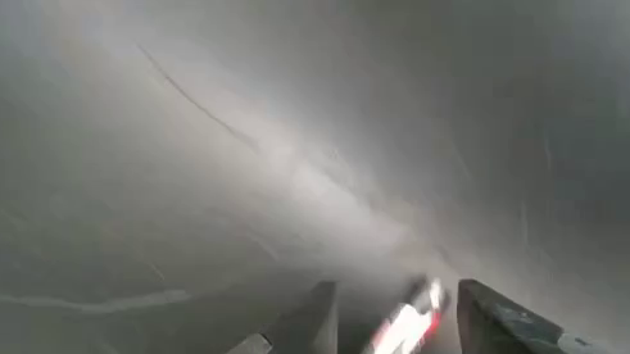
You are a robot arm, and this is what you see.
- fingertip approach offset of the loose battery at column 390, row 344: 3 cm
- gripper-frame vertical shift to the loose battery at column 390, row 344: 4 cm down
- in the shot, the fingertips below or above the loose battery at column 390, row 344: above
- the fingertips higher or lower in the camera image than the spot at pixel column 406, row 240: lower
